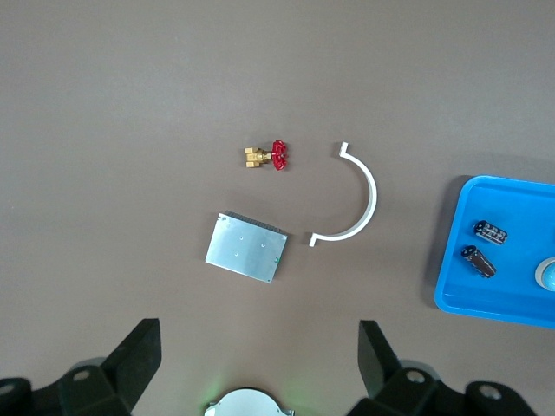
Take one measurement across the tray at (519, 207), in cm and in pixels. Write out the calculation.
Physical size ≈ 26.2 cm
Edge pixels: (493, 318), (514, 179)
Apparent size = √((514 - 493)² + (318 - 179)²) = 141 px
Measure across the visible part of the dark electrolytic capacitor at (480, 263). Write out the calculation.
Physical size ≈ 7.0 cm
Edge pixels: (465, 247), (492, 275)
Apparent size = √((492 - 465)² + (275 - 247)²) = 39 px
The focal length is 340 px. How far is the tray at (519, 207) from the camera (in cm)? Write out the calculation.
Distance = focal length × physical size / apparent size = 340 × 26.2 / 141 = 63.2 cm
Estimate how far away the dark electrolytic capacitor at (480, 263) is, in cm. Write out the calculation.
Distance = focal length × physical size / apparent size = 340 × 7.0 / 39 = 61.0 cm
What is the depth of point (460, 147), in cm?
59.9
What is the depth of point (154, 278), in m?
0.676
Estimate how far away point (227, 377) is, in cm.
71.4
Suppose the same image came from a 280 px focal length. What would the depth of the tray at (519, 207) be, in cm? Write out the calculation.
Distance = focal length × physical size / apparent size = 280 × 26.2 / 141 = 52.0 cm
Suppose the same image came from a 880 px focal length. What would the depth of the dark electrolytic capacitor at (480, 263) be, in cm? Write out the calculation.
Distance = focal length × physical size / apparent size = 880 × 7.0 / 39 = 157.9 cm
